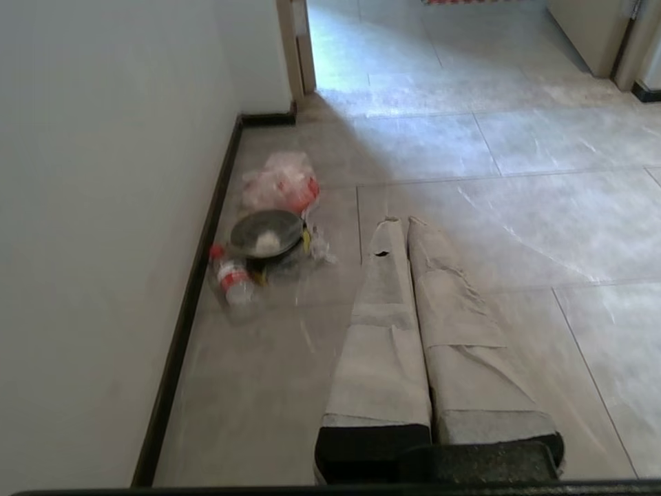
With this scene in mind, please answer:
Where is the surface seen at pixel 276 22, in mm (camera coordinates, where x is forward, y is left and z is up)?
(1356, 159, 674)

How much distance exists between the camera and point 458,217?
1129 mm

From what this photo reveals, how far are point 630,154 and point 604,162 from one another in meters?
0.10

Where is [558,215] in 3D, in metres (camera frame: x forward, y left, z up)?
(1.098, -0.583, 0.083)

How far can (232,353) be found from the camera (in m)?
0.91

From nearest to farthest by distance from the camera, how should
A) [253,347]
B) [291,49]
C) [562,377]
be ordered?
[562,377]
[253,347]
[291,49]

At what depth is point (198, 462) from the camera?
755 millimetres

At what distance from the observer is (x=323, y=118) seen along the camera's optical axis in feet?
5.13

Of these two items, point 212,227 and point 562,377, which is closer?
point 562,377

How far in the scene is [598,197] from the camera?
1.14 m

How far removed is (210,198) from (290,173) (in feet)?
0.71

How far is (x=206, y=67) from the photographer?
3.979 feet

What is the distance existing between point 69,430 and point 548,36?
2.24 m

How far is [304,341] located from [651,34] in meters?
1.50

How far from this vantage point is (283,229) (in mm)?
1037

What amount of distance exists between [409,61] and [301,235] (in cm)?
120.4

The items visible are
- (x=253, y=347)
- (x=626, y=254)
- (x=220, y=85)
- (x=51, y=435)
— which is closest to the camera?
(x=51, y=435)

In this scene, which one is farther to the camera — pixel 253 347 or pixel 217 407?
pixel 253 347

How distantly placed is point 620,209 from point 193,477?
3.726 feet

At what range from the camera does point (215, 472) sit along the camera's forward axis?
73.8cm

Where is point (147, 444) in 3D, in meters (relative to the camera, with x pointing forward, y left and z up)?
(0.752, 0.300, -0.324)

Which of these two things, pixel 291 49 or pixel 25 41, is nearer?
pixel 25 41

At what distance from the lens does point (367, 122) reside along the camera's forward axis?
1.52 meters
